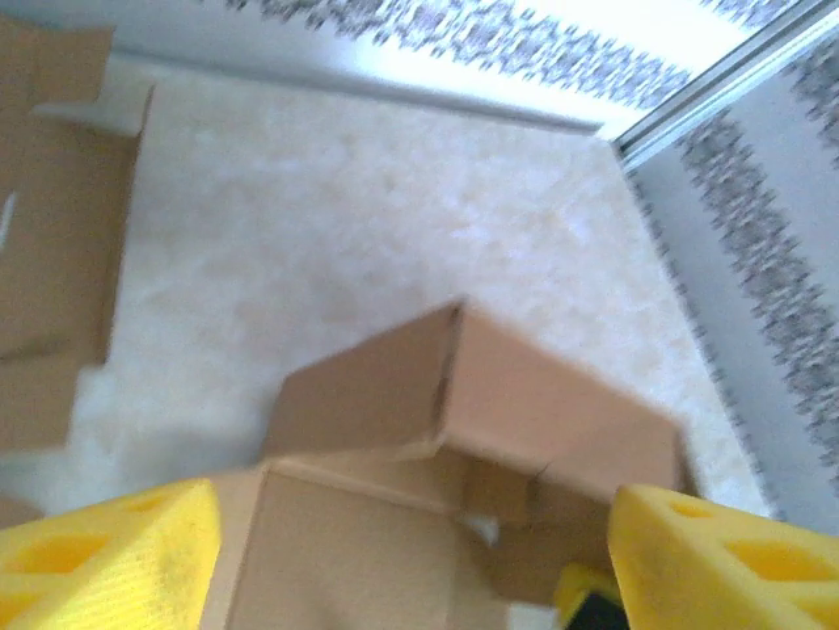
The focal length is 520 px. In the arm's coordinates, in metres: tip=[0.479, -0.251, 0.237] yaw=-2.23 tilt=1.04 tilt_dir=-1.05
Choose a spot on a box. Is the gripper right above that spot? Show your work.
Box: pixel (68, 169)
Going straight down, the gripper lands at: (179, 549)
Gap right in the image ≈ -0.099 m
Gap up in the image ≈ 0.196 m
Image right, in the arm's axes = (cos(yaw), sin(yaw)) = (cos(-2.23), sin(-2.23)) = (-0.612, -0.790)
Image up, in the arm's axes = (-sin(yaw), cos(yaw)) = (0.790, -0.612)
Move = gap right × image right + gap up × image up = -0.099 × (-0.612, -0.790) + 0.196 × (0.790, -0.612) = (0.215, -0.042) m
New position = tip + move = (0.479, -0.251) + (0.215, -0.042) = (0.694, -0.293) m
Distance to move = √(0.215² + (-0.042)²) = 0.219 m
Lined up (within 0.02 m)? 0.219 ≥ 0.02, so no
